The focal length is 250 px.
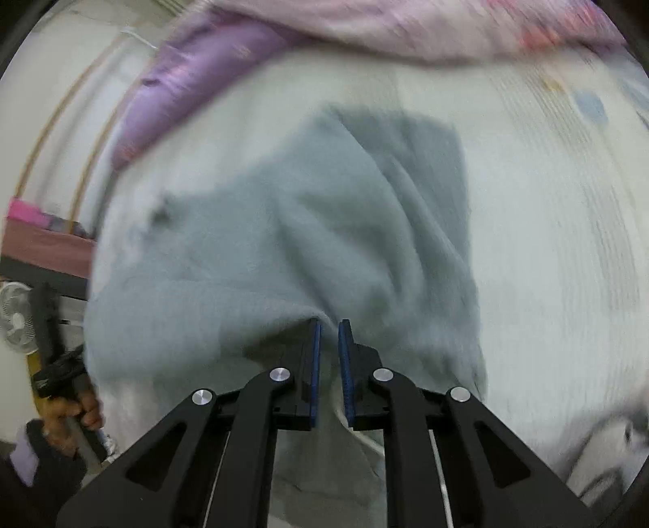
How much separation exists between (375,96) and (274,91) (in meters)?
0.184

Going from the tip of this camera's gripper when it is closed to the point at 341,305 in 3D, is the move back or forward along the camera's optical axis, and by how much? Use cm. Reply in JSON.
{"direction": "forward", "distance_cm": 4.3}

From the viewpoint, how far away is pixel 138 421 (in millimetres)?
200

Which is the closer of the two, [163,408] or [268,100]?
[163,408]

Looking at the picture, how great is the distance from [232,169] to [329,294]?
0.242 meters

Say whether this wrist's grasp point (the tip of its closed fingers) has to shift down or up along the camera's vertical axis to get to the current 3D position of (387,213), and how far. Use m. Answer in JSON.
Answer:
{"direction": "up", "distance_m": 0.083}

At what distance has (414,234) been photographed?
0.608ft

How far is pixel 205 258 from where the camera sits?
243 millimetres

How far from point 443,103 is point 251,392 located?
30.8cm

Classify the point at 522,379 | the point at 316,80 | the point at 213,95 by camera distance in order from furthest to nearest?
the point at 213,95 → the point at 316,80 → the point at 522,379

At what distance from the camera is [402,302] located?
0.564ft

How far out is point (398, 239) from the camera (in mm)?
185

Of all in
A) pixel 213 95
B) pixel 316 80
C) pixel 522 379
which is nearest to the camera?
pixel 522 379

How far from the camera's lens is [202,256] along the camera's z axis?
24.6 cm

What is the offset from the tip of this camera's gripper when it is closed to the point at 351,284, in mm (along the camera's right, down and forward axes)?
(17, -27, 49)

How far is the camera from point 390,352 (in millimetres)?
162

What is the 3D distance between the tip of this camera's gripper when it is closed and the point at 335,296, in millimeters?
51

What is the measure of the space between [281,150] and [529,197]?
0.277 meters

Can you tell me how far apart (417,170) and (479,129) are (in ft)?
0.300

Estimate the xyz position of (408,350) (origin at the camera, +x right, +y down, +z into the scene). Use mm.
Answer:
(59, 57, 163)

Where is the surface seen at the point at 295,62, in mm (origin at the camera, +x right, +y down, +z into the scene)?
(-57, -382, 332)

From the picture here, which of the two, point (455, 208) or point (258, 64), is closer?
point (455, 208)

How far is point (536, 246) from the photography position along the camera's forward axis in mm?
152

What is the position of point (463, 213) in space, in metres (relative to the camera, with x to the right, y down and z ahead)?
(0.119, -0.050, 0.186)

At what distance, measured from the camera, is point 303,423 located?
6.5 cm

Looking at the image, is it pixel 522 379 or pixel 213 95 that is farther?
pixel 213 95

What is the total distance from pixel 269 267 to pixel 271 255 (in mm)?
11
